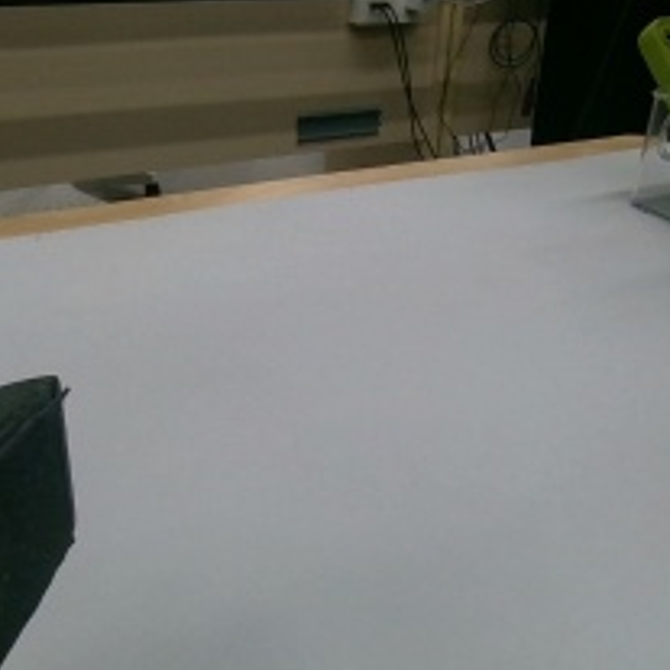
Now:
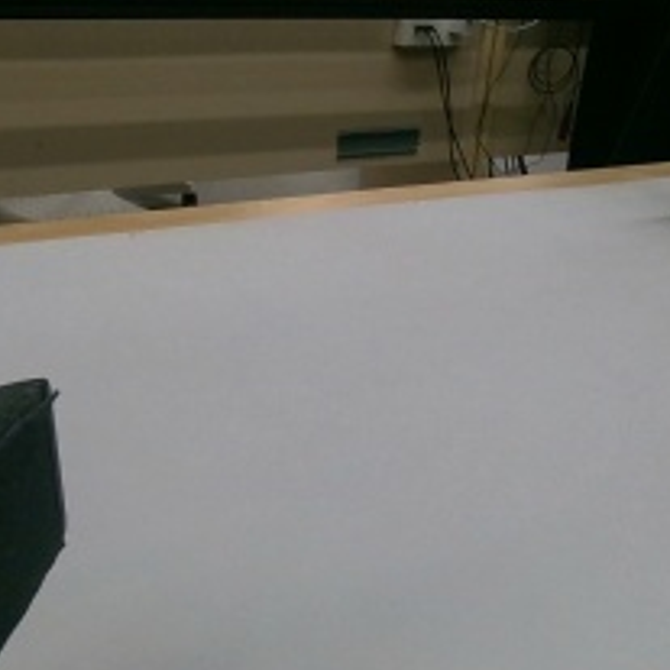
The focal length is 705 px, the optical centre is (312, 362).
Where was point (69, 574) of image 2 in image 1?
out of view
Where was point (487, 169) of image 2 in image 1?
[451, 148]
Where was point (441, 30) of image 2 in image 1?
[397, 7]
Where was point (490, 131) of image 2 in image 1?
[452, 108]
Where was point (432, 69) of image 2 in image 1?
[389, 47]
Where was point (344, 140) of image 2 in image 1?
[305, 124]
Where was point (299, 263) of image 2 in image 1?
[216, 261]
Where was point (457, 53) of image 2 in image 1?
[415, 30]
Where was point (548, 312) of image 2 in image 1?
[479, 304]
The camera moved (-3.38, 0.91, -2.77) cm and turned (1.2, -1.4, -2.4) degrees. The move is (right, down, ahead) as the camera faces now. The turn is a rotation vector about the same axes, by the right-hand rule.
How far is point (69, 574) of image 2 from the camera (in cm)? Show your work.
Match in image 1: out of view, so can't triangulate
Depth by eye ≈ 20.9 cm
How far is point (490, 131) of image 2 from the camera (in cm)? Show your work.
Match in image 1: (452, 108)
Lens distortion: small
Without the rotation = (452, 108) rotated by (-1.2, 1.4, 2.4) degrees = (479, 130)
Disparity in x = 479 − 490 = -11 px
Pixels from centre = 479 − 312 = 167 px
Depth = (focal length × move right − pixels from centre × move ahead) ÷ disparity = (705 × (-3.38) − 167 × (-2.77)) ÷ (-11) = (-2382.9 − (-462.59)) ÷ (-11) = -1920.31 ÷ (-11) = 174.6 cm
